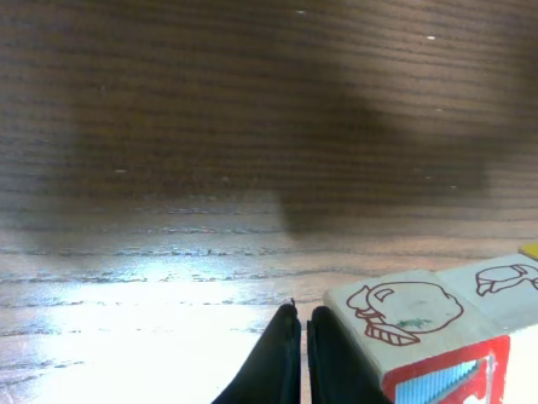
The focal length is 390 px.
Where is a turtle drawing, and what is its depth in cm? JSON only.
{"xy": [406, 309], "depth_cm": 8.5}
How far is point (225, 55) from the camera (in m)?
0.12
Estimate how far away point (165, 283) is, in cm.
12.6
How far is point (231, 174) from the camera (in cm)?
12.7
